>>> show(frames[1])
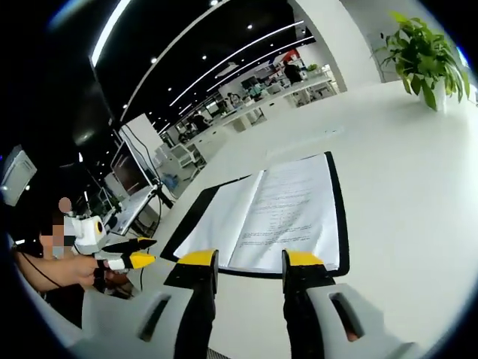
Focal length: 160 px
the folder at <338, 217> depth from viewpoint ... 21.5 cm
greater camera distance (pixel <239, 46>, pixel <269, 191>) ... pixel <239, 46>
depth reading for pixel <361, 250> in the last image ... 15.2 cm
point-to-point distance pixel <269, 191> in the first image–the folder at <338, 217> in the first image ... 17.5 cm
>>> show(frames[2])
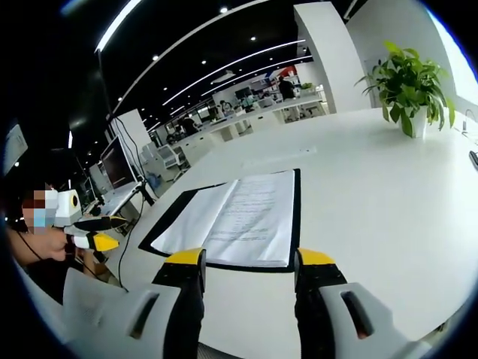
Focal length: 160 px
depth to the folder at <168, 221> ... 49.0 cm
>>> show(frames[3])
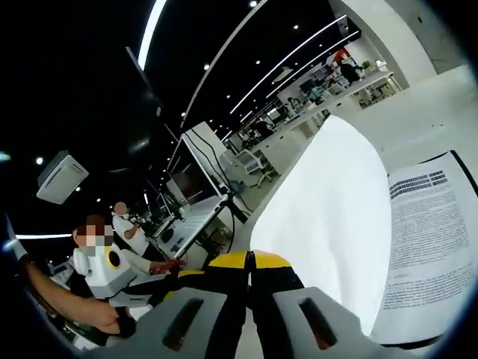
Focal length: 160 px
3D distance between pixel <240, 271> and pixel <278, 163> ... 291.0 cm
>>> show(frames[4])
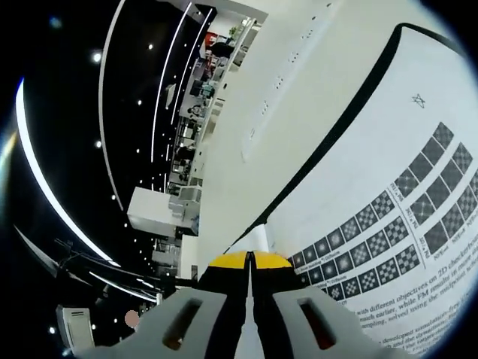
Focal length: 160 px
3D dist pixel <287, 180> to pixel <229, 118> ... 38.5 cm
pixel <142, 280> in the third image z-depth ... 16.5 cm
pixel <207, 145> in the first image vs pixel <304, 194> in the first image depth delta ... 263.2 cm
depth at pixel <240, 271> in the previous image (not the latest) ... 8.1 cm
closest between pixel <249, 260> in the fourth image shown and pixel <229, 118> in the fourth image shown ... pixel <249, 260> in the fourth image shown
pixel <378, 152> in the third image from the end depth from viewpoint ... 33.7 cm
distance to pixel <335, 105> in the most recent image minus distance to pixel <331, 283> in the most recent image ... 2.8 cm
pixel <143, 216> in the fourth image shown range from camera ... 368.3 cm
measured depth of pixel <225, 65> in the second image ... 437.5 cm
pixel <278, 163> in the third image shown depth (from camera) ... 287.6 cm
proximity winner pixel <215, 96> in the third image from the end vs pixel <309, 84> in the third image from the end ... pixel <309, 84> in the third image from the end
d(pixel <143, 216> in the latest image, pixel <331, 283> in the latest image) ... 459.9 cm
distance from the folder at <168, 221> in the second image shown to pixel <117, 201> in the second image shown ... 31.0 cm
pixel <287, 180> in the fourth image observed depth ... 12.3 cm
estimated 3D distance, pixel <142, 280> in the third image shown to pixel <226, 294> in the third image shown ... 19.4 cm
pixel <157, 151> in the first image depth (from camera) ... 364.3 cm
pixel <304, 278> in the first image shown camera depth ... 6.6 cm
